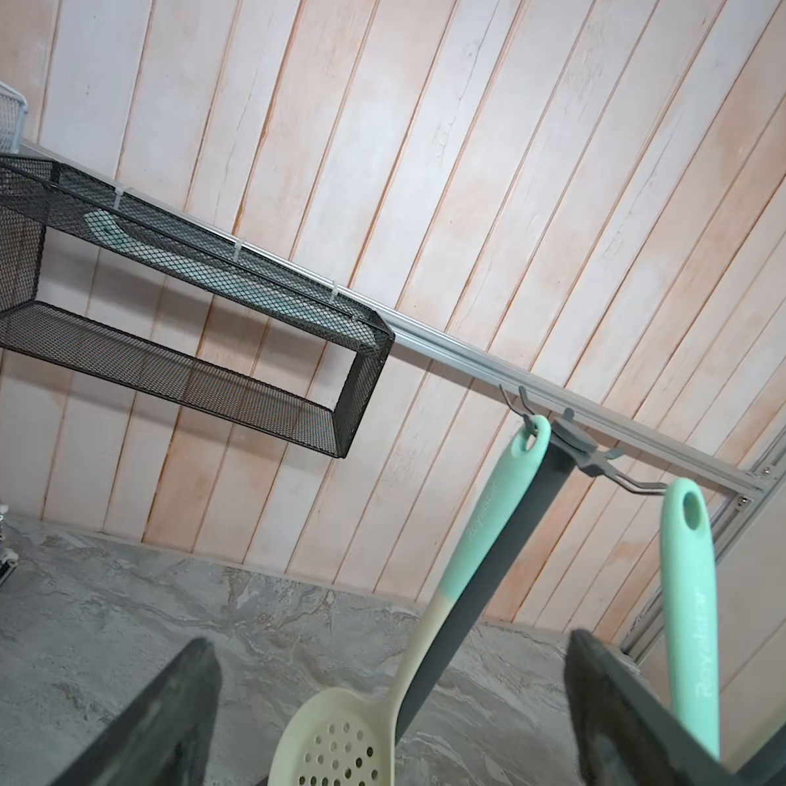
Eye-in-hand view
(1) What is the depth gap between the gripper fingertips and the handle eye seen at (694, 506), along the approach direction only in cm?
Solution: Approx. 6.4 centimeters
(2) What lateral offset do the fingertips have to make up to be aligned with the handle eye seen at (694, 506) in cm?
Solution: 11.0 centimeters right
